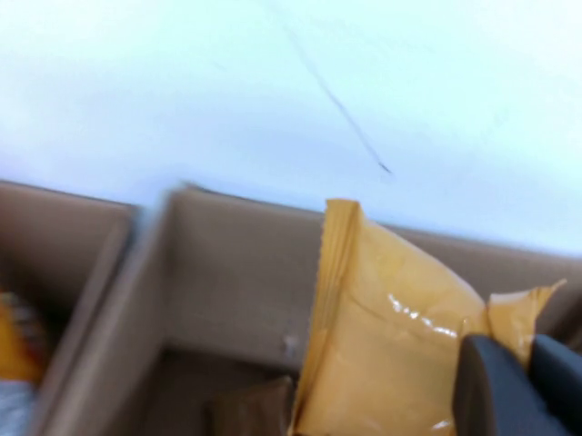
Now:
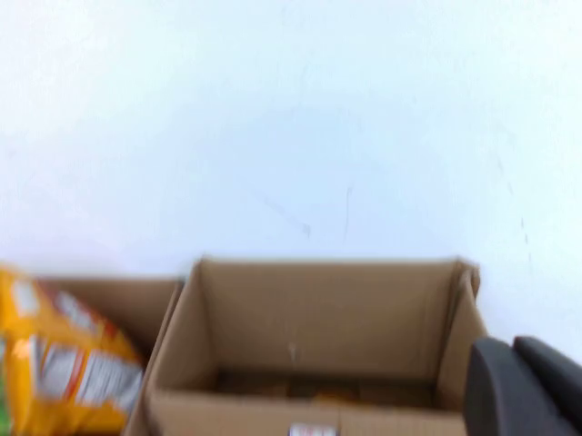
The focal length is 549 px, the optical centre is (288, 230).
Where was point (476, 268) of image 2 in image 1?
out of view
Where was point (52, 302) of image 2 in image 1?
out of view
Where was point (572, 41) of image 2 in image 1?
out of view
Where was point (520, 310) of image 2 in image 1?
out of view
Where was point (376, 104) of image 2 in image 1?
out of view
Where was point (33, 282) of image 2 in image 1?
out of view
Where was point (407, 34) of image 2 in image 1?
out of view
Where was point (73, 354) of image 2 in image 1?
out of view
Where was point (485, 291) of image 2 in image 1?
out of view
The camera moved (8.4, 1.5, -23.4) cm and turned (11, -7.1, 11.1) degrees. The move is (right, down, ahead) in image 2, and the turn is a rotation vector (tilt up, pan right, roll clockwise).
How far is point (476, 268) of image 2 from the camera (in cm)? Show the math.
In image 1: out of view, so can't triangulate
Depth ≈ 55.4 cm
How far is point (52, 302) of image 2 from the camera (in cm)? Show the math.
In image 1: out of view, so can't triangulate
Depth ≈ 49.7 cm
